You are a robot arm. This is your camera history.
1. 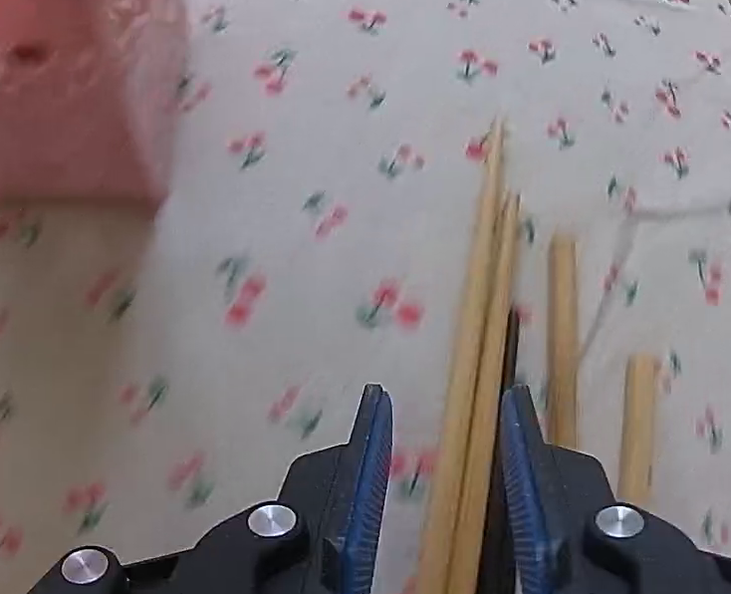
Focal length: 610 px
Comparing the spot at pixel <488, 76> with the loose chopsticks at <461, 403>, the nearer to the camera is the loose chopsticks at <461, 403>.
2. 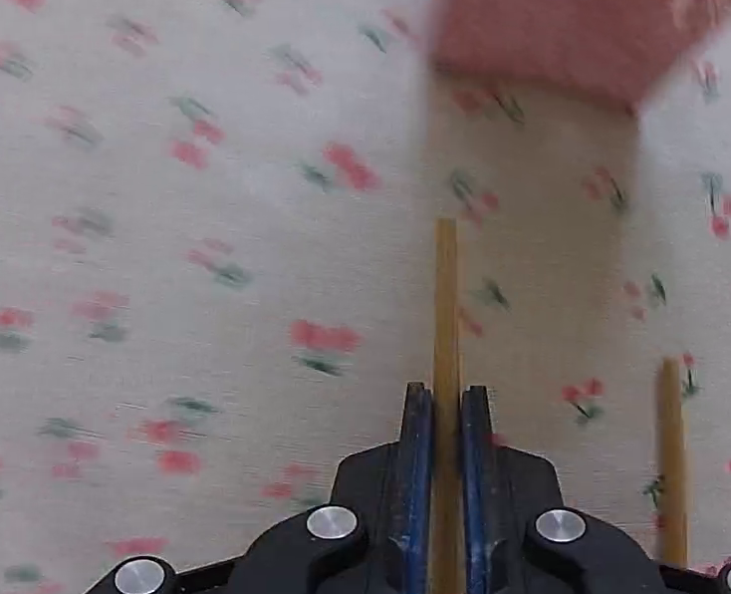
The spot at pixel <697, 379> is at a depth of 147 mm.
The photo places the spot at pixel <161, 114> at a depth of 157 mm.
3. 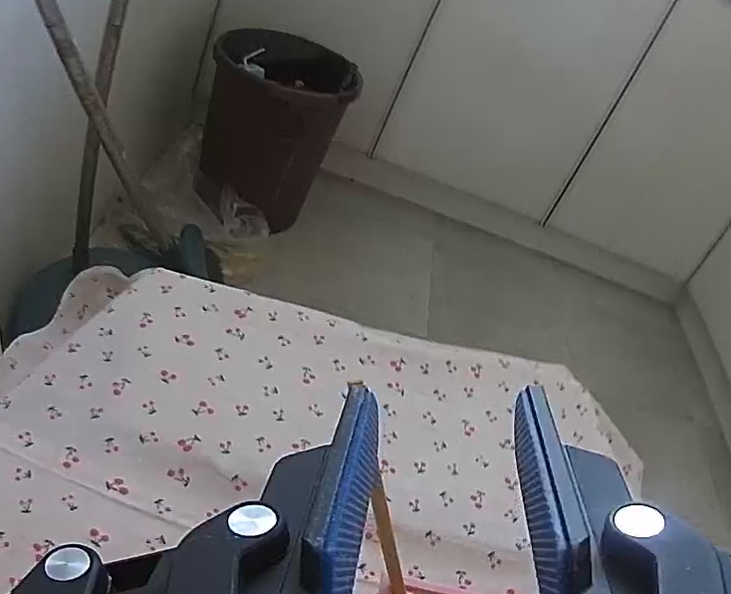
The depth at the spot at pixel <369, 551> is 430 mm.
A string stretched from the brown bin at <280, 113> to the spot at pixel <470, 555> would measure 696 mm.
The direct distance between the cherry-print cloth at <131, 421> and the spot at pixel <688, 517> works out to 902 mm.
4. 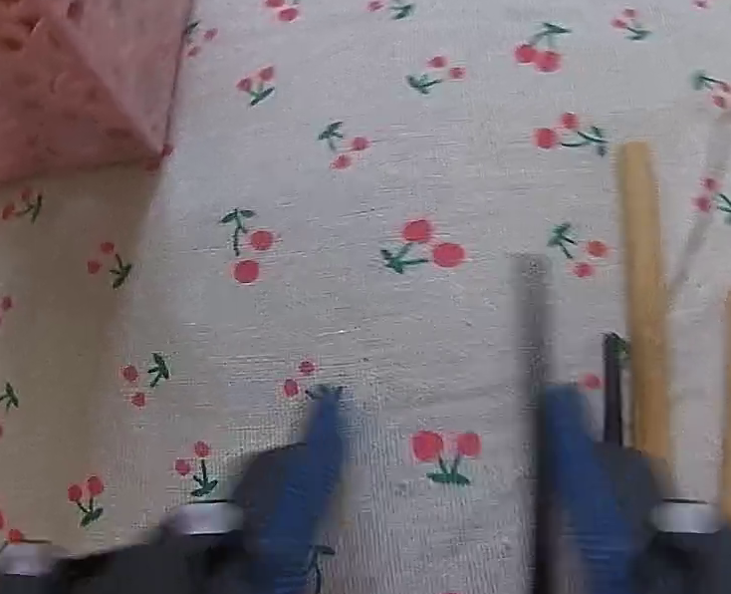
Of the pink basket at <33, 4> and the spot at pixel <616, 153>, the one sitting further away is the spot at pixel <616, 153>.
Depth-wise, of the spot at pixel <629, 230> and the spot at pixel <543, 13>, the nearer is the spot at pixel <629, 230>.
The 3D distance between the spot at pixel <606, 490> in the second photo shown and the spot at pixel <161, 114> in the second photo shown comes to 152 mm.
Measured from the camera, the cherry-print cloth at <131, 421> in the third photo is 443 mm away.
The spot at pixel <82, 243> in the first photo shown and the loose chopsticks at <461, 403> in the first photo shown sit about 117 mm from each other.
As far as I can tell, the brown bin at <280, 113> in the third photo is 905 mm from the camera.
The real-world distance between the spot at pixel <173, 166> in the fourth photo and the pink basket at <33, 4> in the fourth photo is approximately 63 mm.
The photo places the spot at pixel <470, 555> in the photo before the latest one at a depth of 447 mm.
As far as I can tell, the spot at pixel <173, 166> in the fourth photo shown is 153 mm from the camera.
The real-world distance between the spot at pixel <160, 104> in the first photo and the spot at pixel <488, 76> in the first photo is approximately 113 mm.
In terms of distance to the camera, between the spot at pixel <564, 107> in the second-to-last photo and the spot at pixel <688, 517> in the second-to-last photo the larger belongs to the spot at pixel <564, 107> in the second-to-last photo.
